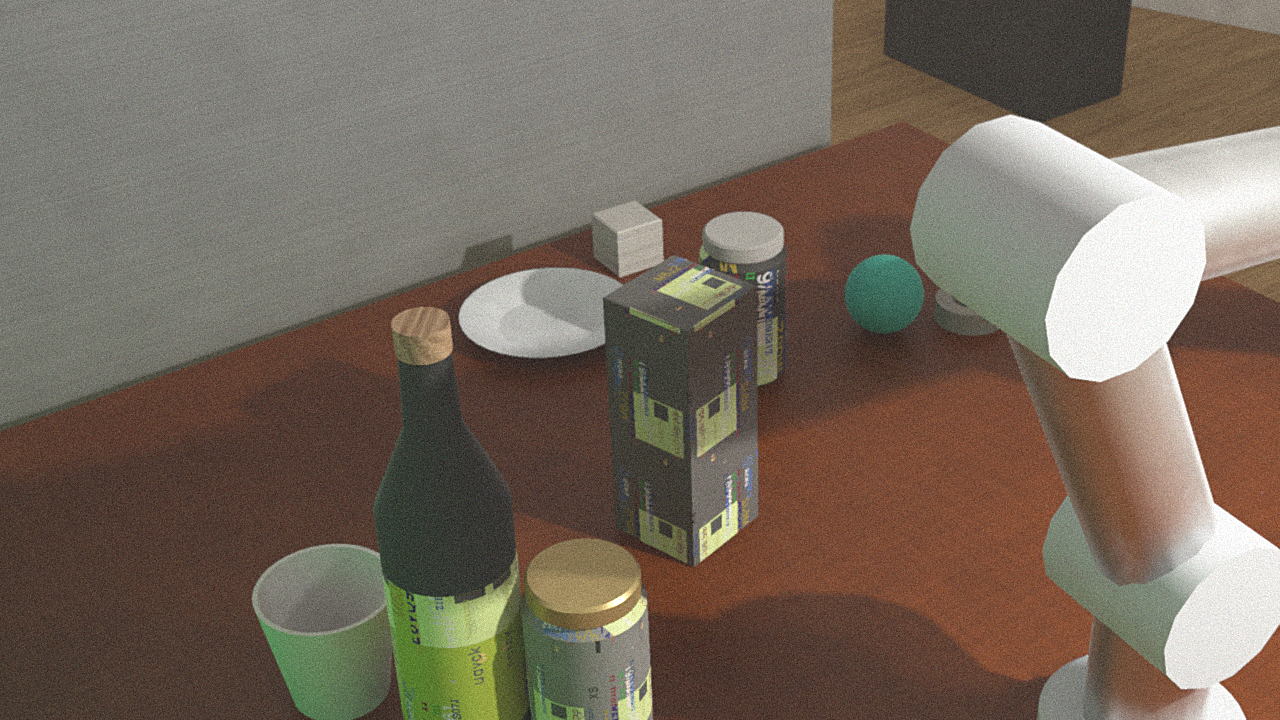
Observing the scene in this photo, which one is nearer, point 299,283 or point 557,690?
point 557,690

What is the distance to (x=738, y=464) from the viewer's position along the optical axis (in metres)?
1.198

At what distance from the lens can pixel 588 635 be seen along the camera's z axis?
37.60 inches

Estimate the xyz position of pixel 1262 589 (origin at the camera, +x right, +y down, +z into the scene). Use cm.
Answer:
(32.8, 12.1, 92.1)

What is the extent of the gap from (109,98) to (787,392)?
61.0 centimetres

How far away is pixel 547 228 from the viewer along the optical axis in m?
1.767

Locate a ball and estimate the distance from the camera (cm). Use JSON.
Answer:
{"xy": [884, 294], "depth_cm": 140.7}

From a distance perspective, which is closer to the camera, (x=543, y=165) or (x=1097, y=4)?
(x=543, y=165)

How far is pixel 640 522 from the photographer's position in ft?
3.984

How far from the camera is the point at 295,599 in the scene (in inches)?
43.34

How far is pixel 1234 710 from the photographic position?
3.317 ft

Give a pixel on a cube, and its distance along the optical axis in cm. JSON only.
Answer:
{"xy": [627, 238], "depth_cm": 152.9}

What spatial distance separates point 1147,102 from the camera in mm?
3672

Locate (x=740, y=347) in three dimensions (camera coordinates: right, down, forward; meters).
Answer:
(0.066, -0.008, 1.151)

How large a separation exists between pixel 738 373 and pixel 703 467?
6.7cm

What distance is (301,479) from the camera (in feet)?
4.275

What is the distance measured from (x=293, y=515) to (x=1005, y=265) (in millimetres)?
669

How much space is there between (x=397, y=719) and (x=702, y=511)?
24.8 cm
